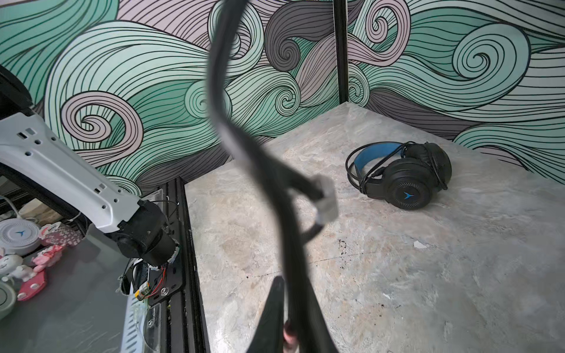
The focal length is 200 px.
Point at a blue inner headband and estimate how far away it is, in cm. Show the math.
Pixel: (377, 151)
Opposite edges: (355, 164), (391, 142)
Size in pixels = sqrt((391 - 355)**2 + (164 - 142)**2) = 42 px
Actual size ~ 11.1 cm
Distance = focal length * actual size / size in pixels = 200 * 11.1 / 42 = 52.9 cm
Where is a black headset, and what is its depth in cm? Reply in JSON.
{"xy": [415, 175], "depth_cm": 37.2}
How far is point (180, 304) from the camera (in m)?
0.389
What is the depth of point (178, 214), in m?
0.577
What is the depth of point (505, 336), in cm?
26.5
